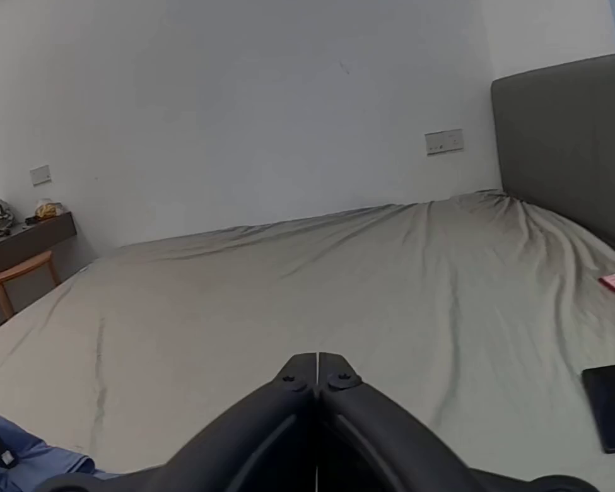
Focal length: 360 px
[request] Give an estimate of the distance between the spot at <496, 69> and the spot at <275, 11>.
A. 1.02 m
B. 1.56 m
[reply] A.
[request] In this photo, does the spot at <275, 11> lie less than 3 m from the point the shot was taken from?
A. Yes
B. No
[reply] A.
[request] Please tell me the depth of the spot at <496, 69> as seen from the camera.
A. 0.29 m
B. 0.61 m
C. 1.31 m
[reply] C.
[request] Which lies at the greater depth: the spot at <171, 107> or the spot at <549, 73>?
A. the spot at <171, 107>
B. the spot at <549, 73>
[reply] A.
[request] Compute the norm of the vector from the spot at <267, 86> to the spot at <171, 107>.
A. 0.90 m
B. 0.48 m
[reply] B.
